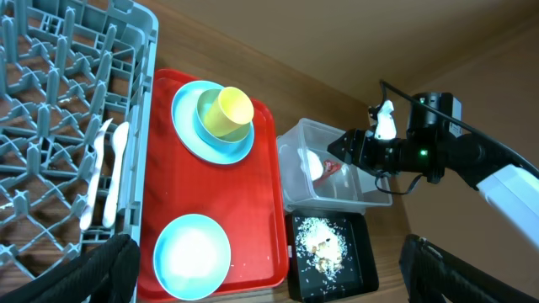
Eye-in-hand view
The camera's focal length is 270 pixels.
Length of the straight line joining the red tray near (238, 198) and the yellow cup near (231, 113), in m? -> 0.168 meters.
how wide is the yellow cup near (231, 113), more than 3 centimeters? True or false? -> True.
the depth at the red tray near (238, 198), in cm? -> 53.4 centimeters.
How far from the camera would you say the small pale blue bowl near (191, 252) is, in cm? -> 42.5 centimeters.
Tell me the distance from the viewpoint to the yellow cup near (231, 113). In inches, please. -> 18.9 inches.
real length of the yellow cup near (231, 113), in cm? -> 9.4 centimeters.
